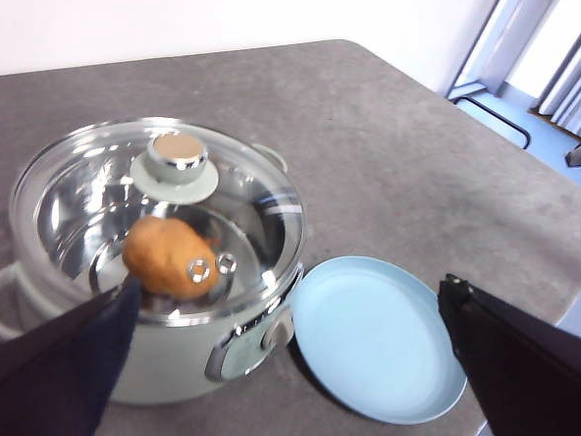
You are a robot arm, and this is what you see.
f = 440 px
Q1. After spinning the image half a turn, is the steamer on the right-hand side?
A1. yes

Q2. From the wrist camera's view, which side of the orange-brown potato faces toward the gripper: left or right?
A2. right

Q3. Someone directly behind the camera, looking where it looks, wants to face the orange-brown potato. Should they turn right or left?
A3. left

